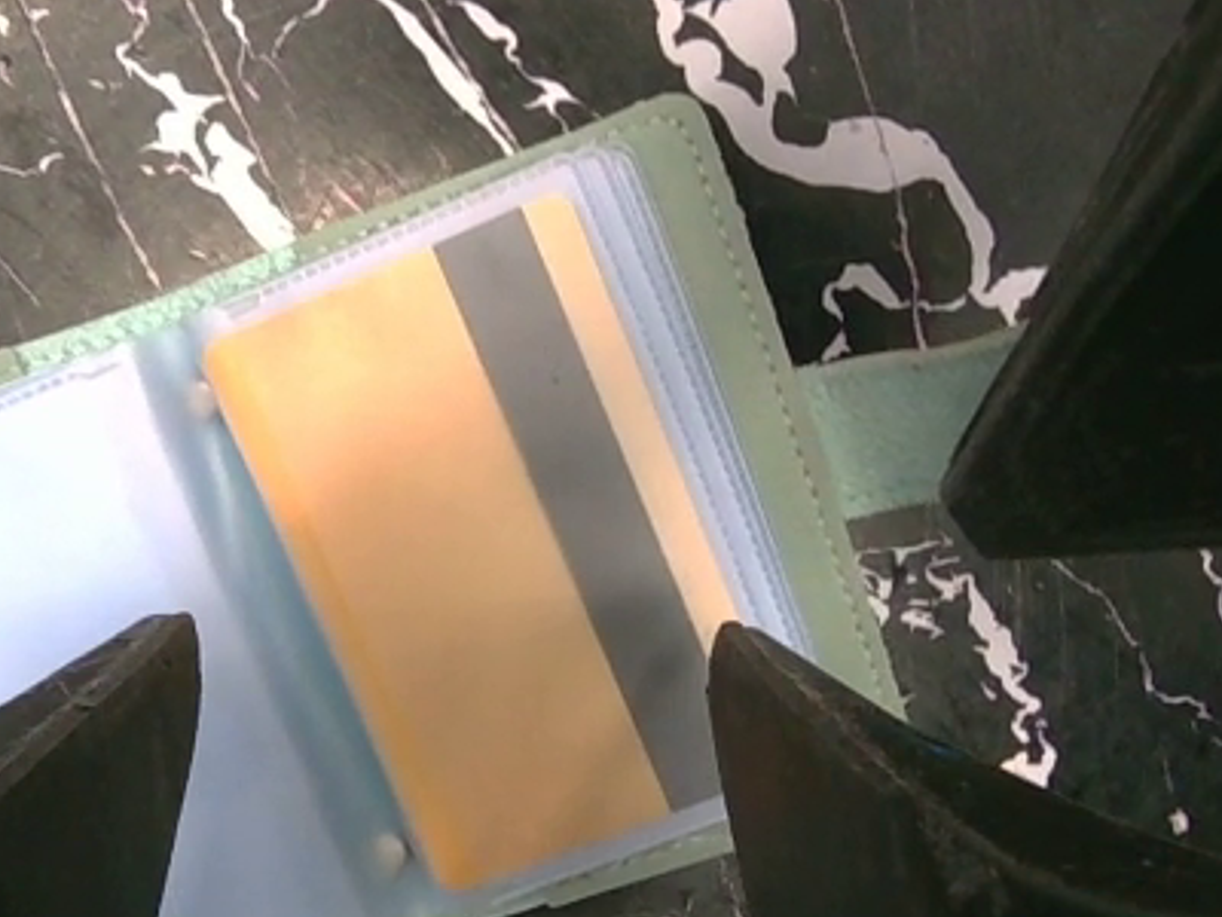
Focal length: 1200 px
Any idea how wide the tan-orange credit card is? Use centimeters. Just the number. 5.4
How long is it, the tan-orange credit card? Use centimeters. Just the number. 8.7
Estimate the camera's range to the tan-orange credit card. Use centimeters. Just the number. 16.2
